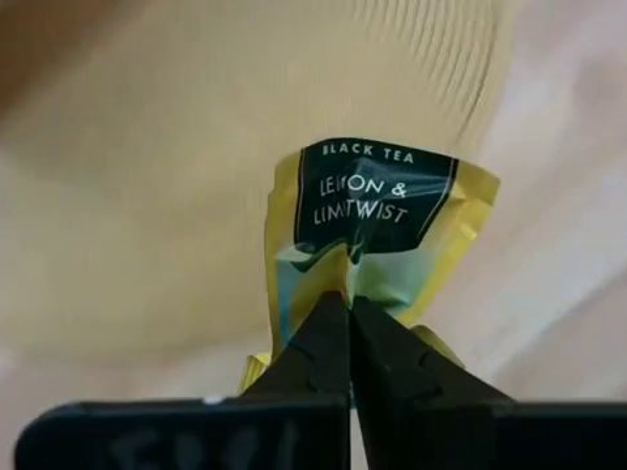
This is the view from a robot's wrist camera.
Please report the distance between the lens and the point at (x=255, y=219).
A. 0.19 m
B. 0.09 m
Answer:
A. 0.19 m
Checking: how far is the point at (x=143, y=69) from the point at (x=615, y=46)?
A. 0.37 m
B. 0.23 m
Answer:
B. 0.23 m
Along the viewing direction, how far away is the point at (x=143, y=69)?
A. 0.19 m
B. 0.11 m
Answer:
A. 0.19 m
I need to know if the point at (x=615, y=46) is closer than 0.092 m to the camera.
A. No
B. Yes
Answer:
A. No
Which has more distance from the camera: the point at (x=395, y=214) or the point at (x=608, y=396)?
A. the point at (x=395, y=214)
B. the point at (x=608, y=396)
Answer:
B. the point at (x=608, y=396)
